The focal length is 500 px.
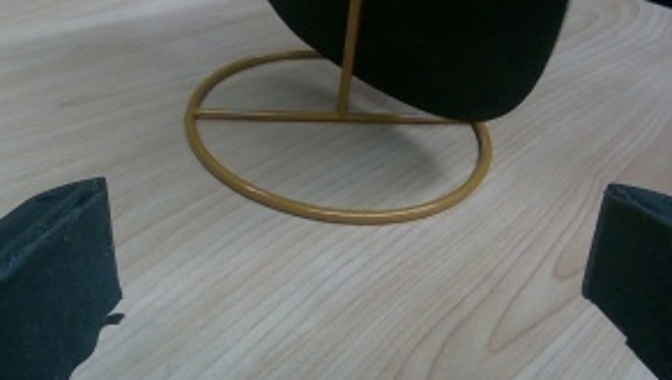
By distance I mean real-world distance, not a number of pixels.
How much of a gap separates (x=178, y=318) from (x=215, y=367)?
0.02 meters

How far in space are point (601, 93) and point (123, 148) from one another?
296mm

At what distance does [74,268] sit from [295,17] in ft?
0.71

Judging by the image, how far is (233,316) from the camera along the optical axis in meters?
0.17

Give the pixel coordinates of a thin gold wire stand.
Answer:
[344,114]

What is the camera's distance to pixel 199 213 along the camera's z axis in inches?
7.96

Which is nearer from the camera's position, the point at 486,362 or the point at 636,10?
the point at 486,362

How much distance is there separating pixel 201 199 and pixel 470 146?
0.14 m

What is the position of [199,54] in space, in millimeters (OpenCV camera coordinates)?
(-87, -86, 312)

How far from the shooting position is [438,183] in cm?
23.7

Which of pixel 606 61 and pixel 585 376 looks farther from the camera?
pixel 606 61

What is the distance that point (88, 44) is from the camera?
12.02 inches

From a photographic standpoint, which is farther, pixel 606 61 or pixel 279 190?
pixel 606 61

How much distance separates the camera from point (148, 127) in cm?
24.3

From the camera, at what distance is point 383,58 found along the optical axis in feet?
0.78

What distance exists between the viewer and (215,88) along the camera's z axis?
10.96 inches

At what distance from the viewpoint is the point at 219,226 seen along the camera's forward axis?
0.648ft

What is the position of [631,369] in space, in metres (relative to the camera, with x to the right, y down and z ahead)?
(0.097, 0.059, 0.171)
